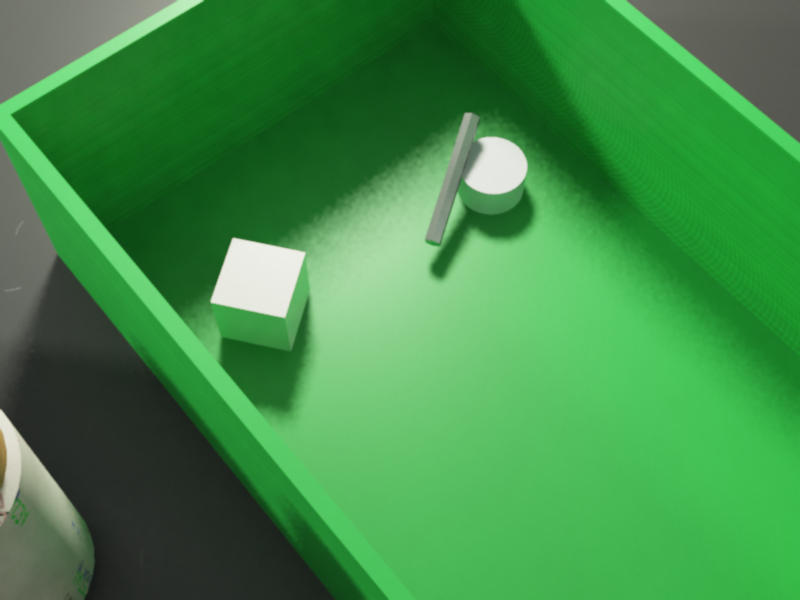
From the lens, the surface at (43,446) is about 56.6 centimeters away.
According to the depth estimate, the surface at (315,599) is 53.1 centimeters from the camera.
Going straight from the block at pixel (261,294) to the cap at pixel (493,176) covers 14.1 centimeters.
